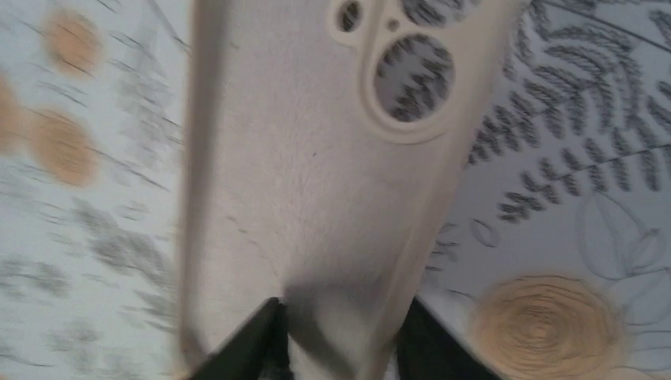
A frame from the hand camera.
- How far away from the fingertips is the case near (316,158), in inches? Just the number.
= 1.8
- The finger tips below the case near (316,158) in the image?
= yes
